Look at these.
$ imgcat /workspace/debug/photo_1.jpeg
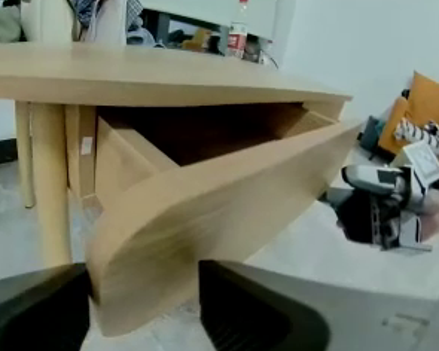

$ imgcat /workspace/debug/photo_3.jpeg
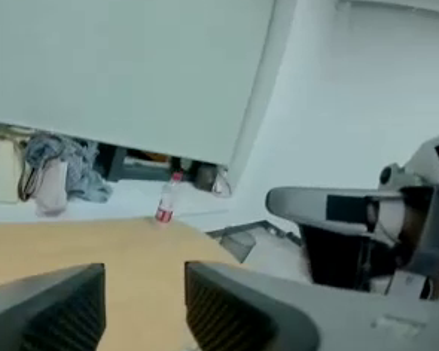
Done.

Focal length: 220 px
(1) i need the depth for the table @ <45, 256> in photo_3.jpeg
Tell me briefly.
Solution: 17.7 inches or so.
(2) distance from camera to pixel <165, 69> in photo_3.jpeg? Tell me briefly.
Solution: Roughly 42.8 inches from the viewpoint.
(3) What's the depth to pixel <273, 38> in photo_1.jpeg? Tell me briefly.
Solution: Roughly 59.6 inches.
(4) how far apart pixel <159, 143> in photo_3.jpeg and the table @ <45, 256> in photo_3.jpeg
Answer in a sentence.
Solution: It's about 36.0 inches.
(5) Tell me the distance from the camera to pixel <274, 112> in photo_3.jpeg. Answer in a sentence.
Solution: It's 67.7 inches away.
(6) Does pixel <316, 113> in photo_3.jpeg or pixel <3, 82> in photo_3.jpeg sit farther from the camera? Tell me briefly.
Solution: Pixel <316, 113> in photo_3.jpeg, I'd say.
